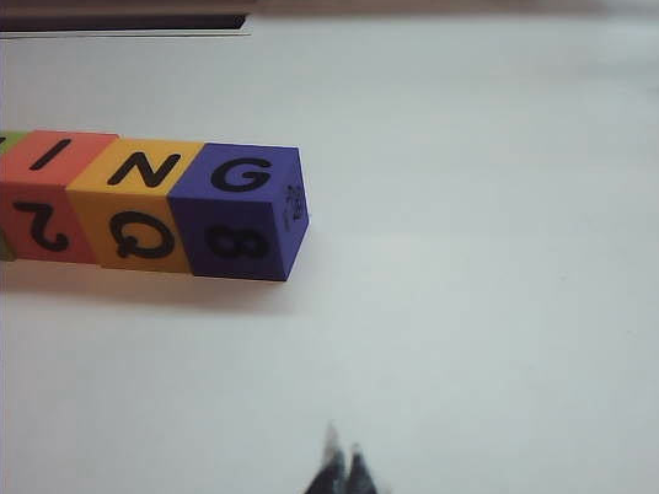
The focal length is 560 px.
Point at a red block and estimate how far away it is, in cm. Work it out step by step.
Position in the image: (37, 218)
Endpoints: (51, 259), (58, 132)
Size in pixels = √((58 − 51)² + (259 − 132)²) = 127 px
Actual size ≈ 7.0 cm
Depth = focal length × actual size / size in pixels = 560 × 7.0 / 127 = 30.9 cm
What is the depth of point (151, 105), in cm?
45.6
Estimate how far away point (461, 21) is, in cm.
60.4
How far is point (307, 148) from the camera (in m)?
0.401
